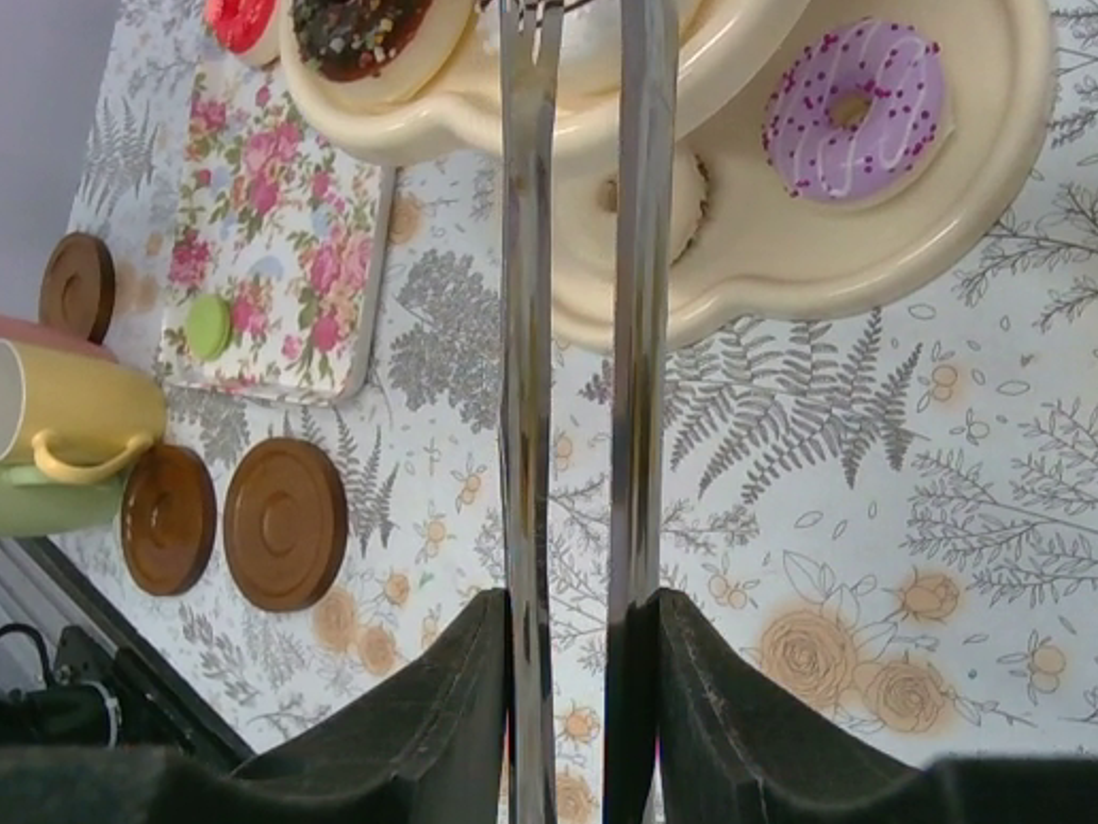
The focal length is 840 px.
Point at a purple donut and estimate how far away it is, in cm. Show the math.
Position in the image: (854, 111)
Opposite edges: (771, 99), (942, 124)
Size in the image = sqrt((942 - 771)^2 + (124 - 99)^2) = 173 px
True size ≈ 6.4 cm
Depth = focal length * true size / size in the image = 840 * 6.4 / 173 = 31.1 cm
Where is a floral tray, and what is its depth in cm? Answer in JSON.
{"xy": [281, 211], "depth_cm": 54.2}
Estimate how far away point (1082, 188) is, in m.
0.293
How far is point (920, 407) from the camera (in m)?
0.321
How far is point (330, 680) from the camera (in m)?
0.502
